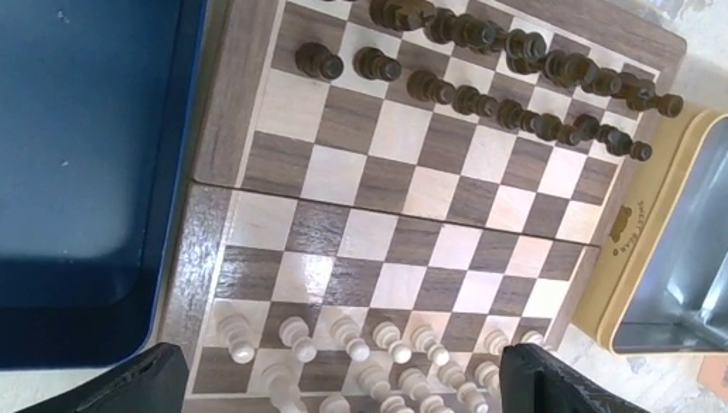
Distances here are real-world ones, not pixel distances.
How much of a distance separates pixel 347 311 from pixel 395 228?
5.6cm

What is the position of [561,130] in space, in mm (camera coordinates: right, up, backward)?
(112, 42, -345)

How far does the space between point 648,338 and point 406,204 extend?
270 millimetres

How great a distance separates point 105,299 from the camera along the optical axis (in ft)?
1.009

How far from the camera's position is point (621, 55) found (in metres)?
0.368

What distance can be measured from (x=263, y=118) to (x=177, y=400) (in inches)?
6.78

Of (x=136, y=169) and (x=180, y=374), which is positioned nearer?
(x=180, y=374)

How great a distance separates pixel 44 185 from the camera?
0.918 ft

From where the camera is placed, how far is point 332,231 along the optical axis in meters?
0.325

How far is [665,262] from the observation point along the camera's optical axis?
504 mm

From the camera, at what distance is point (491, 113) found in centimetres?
31.0

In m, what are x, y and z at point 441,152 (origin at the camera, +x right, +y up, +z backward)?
(0.043, 0.029, -0.337)

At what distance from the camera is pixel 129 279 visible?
0.310 m

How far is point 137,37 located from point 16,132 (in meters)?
0.066

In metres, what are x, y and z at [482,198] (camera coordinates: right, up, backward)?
(0.071, 0.004, -0.361)

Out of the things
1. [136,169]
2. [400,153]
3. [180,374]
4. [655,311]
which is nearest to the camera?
[180,374]

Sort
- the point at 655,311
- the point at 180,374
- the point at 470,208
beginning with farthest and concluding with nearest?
1. the point at 655,311
2. the point at 470,208
3. the point at 180,374

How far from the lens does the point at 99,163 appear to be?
286 millimetres

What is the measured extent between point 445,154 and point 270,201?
102 mm

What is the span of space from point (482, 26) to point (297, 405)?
0.681 ft

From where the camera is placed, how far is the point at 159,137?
0.294 metres

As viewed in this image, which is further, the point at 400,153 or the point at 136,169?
the point at 400,153

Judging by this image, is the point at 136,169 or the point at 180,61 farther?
the point at 136,169
